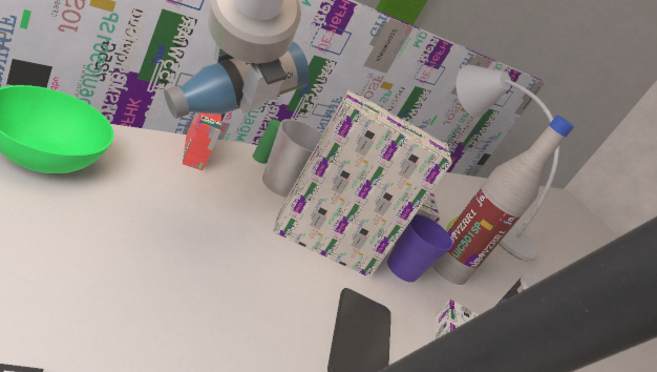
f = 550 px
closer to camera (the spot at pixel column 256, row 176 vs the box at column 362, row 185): The box at column 362, row 185
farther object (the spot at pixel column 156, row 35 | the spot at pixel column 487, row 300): The spot at pixel column 156, row 35
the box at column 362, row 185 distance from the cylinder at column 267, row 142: 223 mm
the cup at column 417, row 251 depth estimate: 775 mm
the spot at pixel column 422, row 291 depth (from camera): 809 mm
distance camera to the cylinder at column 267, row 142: 864 mm
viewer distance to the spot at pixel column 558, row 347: 217 mm
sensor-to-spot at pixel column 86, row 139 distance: 686 mm
